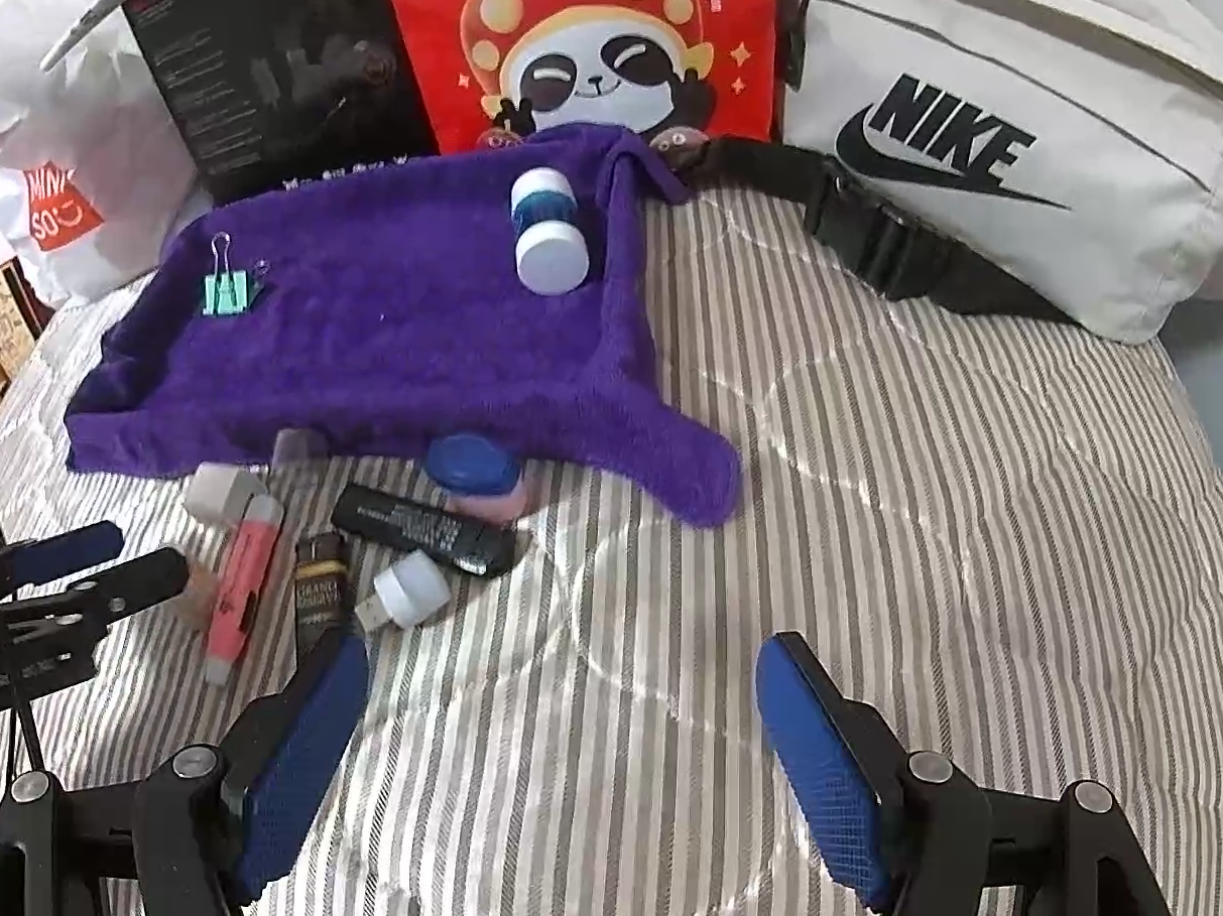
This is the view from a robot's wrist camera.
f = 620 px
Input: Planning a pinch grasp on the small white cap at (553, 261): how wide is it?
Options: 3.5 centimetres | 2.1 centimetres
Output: 3.5 centimetres
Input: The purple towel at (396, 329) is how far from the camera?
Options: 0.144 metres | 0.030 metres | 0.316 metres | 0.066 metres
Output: 0.316 metres
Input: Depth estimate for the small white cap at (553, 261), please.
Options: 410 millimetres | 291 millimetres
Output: 291 millimetres
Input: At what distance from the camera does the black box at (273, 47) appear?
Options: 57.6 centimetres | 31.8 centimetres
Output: 31.8 centimetres
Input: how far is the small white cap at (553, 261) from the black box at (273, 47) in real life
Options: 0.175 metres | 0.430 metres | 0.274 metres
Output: 0.274 metres
